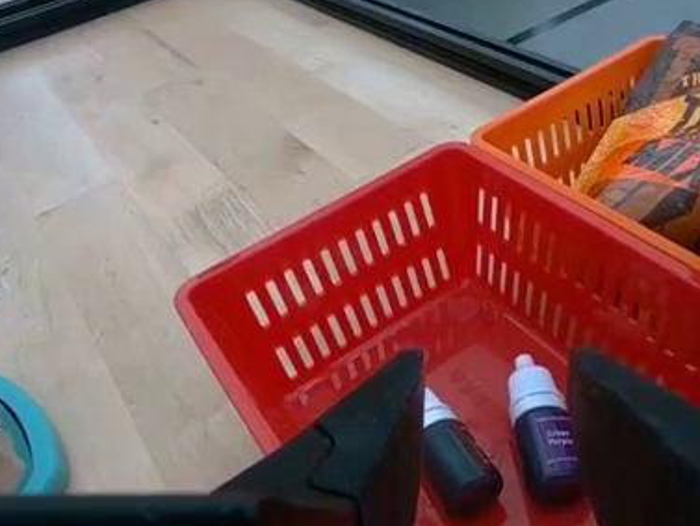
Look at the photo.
(1) Looking at the image, is the orange basket at (619,101) situated on the gripper's left or right?
Solution: right
(2) Distance the end effector must still advance to come level with the orange basket at (619,101)?
Solution: 16.9 centimetres
(3) what sideways move puts the gripper in line with the red basket at (398,285)?
Solution: left by 2.5 centimetres
